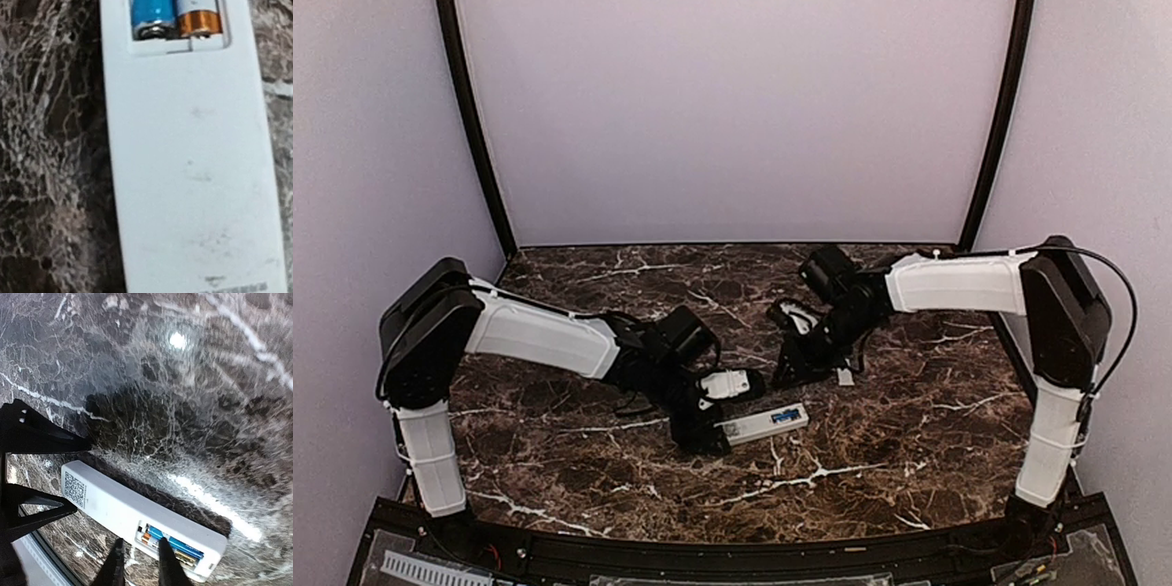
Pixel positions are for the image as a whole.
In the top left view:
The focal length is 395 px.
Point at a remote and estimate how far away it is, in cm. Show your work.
Location: (186, 156)
Edge pixels: (110, 152), (269, 134)
Apparent span = √((269 - 110)² + (152 - 134)²) = 160 px
True span ≈ 3.5 cm
Depth = focal length · true span / apparent span = 395 · 3.5 / 160 = 8.6 cm
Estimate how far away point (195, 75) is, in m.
0.09
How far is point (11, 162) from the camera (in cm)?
10.1
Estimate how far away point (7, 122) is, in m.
0.10
